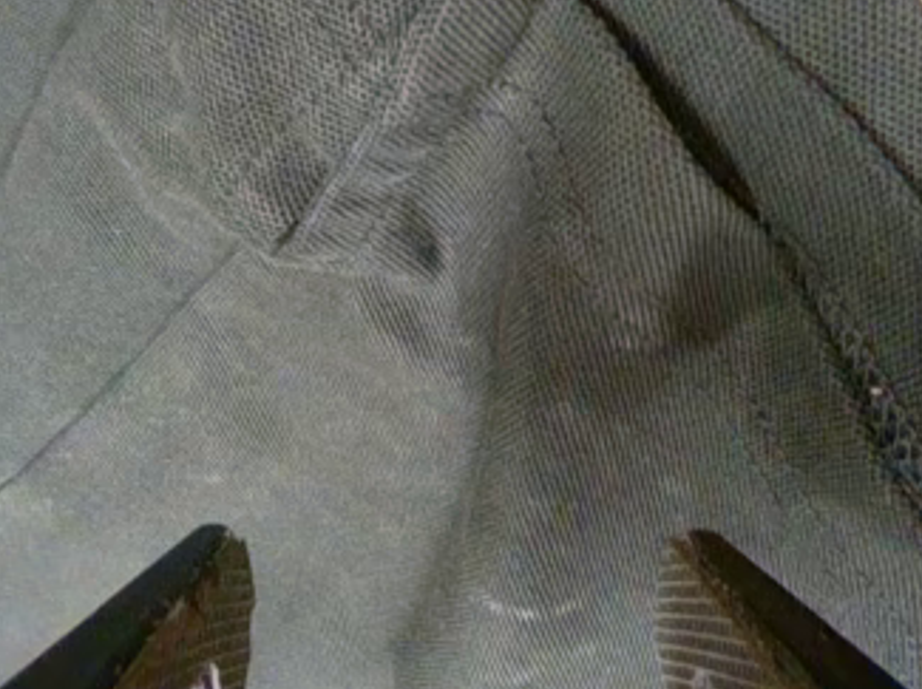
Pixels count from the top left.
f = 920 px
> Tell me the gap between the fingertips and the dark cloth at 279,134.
62 millimetres
